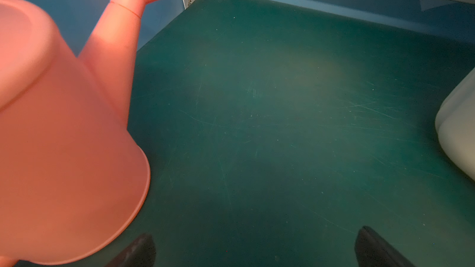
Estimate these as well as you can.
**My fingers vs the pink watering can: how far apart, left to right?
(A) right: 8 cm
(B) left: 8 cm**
B

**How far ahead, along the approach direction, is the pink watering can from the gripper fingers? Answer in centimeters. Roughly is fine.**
1 cm

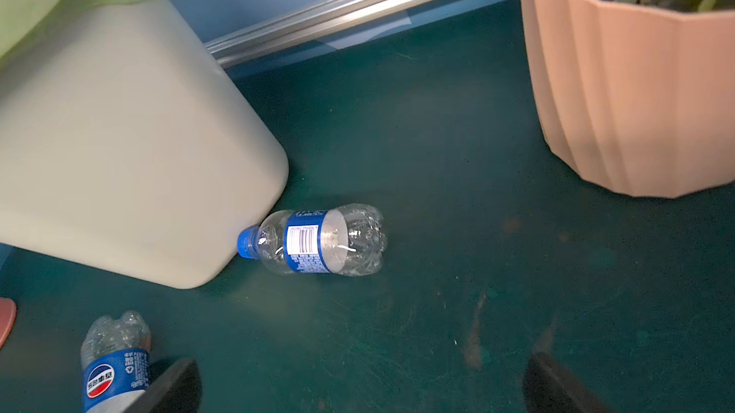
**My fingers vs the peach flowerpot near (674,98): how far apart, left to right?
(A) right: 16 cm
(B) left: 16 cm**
A

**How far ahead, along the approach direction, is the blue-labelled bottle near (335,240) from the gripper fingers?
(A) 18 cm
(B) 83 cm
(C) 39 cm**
A

